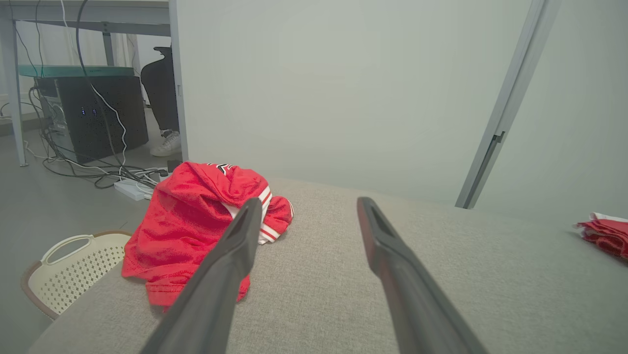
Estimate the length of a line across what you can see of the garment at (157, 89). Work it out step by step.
Actual size ≈ 41.6 cm
Edges: (155, 61), (162, 129)
Apparent size = √((162 − 155)² + (129 − 61)²) = 68 px
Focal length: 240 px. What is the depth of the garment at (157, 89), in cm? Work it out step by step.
Distance from the camera = focal length × actual size / apparent size = 240 × 41.6 / 68 = 146.8 cm
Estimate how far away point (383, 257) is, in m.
0.076
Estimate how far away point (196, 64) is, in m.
0.757
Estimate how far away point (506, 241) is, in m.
0.379
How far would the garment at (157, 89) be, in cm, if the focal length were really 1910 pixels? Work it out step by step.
Distance from the camera = focal length × actual size / apparent size = 1910 × 41.6 / 68 = 1168.5 cm
